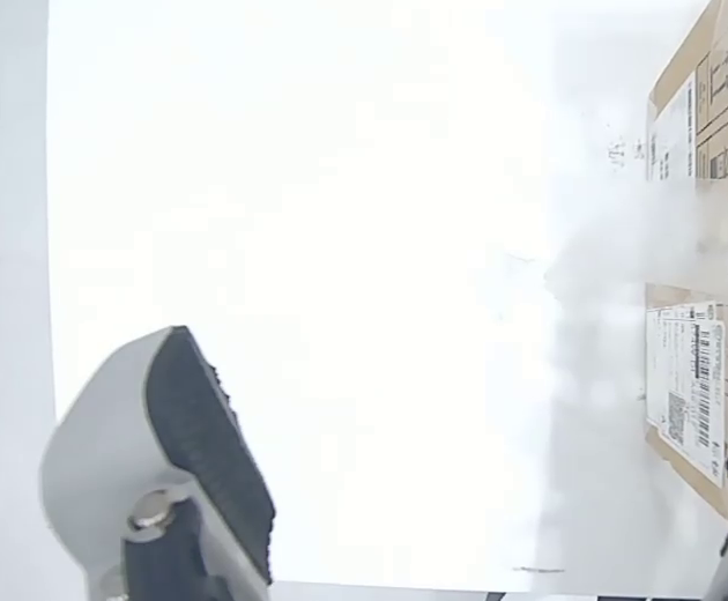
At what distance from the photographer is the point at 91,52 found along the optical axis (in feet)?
1.46

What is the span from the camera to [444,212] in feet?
1.26

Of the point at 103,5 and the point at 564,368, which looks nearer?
the point at 564,368

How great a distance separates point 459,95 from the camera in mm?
382

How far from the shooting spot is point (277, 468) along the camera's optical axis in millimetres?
415

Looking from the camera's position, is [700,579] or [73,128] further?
[73,128]

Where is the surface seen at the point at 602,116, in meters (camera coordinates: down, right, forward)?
(-0.126, 0.159, 0.359)

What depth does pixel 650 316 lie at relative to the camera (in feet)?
1.13

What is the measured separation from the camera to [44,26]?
115.4cm

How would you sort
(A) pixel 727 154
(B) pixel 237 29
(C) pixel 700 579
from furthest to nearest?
(B) pixel 237 29, (C) pixel 700 579, (A) pixel 727 154

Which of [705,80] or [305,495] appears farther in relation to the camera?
[305,495]

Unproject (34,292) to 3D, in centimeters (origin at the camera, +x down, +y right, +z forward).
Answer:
(-1.1, -61.1, 116.1)

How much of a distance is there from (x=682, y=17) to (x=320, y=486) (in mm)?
411

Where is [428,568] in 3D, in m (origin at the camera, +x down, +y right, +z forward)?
(0.195, 0.044, 0.388)

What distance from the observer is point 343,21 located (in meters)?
0.40

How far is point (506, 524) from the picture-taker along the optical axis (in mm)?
374

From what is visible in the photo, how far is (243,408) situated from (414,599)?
29.48 inches

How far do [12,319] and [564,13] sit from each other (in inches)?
45.43

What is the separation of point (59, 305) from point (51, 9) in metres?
0.21

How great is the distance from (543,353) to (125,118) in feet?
1.12

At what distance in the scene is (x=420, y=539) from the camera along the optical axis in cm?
38.9

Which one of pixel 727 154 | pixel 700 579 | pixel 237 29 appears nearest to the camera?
pixel 727 154

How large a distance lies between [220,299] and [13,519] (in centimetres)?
104.2
